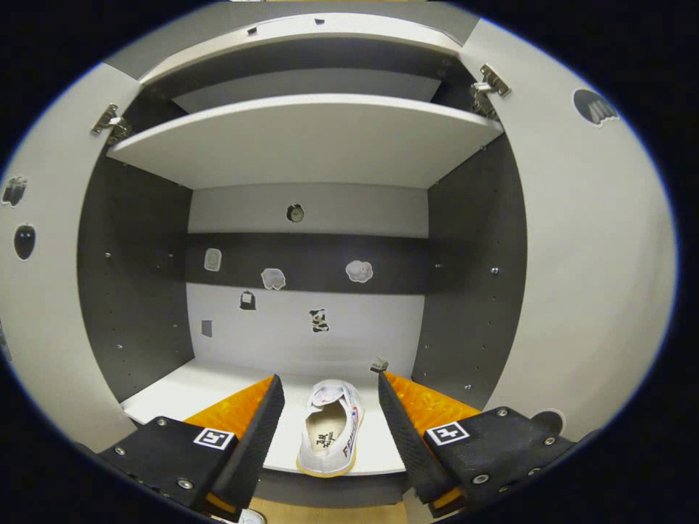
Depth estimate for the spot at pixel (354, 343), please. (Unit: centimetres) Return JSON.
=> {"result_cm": 43.8}
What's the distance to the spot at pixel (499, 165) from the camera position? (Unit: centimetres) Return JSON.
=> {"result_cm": 19.4}
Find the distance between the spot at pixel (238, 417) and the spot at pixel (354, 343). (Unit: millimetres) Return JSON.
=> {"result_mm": 373}
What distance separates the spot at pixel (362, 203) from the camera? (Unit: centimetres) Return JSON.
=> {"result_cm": 42.7}
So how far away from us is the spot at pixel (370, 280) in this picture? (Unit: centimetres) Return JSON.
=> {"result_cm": 43.4}
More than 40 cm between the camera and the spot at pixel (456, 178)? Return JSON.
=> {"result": false}
